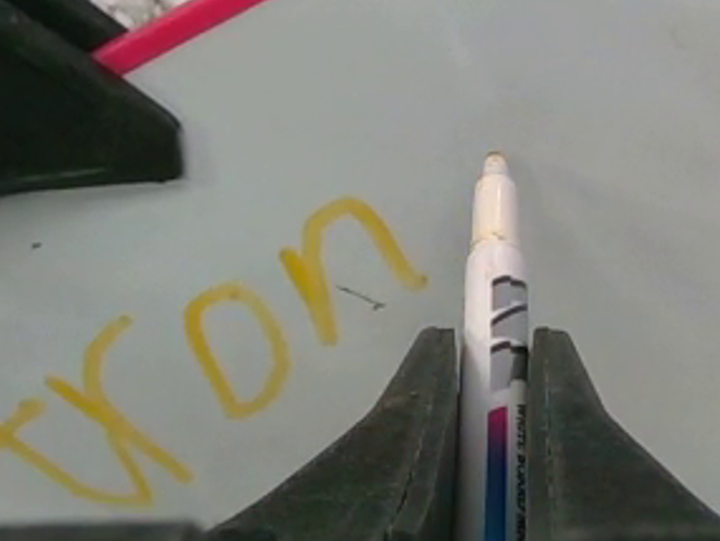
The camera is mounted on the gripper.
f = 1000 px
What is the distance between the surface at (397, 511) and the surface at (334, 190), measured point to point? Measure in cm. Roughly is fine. 12 centimetres
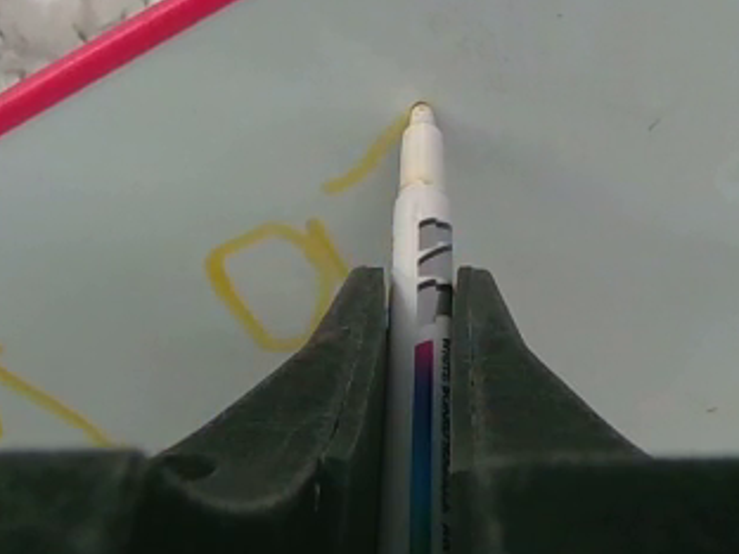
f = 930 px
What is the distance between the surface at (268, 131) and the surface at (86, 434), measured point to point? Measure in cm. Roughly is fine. 9 centimetres
